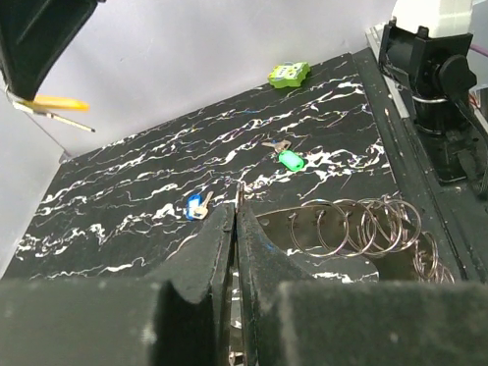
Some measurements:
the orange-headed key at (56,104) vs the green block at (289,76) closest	orange-headed key
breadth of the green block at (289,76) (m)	0.073
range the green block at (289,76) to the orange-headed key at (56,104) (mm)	498
